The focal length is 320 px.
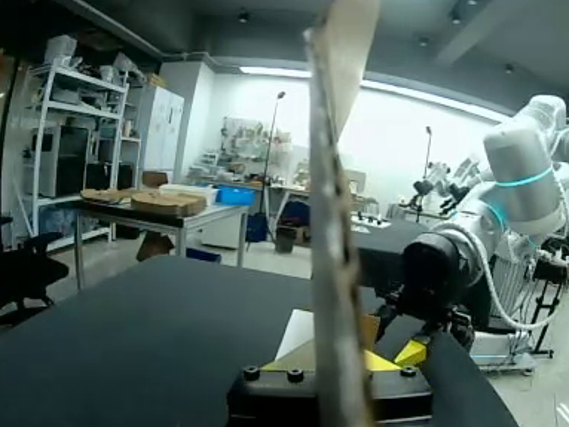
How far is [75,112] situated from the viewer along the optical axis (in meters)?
2.350

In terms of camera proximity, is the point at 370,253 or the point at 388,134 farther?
the point at 388,134

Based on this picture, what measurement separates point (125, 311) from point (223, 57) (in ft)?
15.203

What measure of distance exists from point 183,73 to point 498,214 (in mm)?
4651

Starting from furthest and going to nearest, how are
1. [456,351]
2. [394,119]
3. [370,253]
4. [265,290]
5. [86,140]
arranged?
[394,119] > [86,140] > [370,253] > [265,290] > [456,351]

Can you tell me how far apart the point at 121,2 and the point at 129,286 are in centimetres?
347.0

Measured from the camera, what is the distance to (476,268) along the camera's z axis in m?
0.387

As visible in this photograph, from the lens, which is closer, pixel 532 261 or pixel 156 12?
pixel 532 261

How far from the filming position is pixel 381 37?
12.987 ft

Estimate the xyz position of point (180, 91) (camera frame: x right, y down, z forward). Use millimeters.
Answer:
(-1562, -1777, 4178)

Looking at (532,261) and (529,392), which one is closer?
(529,392)

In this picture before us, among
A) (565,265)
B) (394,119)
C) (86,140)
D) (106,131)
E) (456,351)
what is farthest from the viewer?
(394,119)

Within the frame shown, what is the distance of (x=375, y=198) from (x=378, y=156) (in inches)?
25.68

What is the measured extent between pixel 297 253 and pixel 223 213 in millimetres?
2191

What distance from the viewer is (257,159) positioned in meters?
4.769

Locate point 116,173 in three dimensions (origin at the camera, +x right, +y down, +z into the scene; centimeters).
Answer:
(-182.3, -44.6, 301.9)

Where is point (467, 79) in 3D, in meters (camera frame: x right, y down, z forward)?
(2.666, -2.089, 3.831)

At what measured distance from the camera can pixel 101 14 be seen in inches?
99.56

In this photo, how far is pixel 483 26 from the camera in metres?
2.383

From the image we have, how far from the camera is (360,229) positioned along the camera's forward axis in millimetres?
1540

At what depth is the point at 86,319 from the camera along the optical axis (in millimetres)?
408

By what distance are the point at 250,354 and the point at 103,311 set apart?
0.264 m

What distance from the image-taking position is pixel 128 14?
278.2 cm
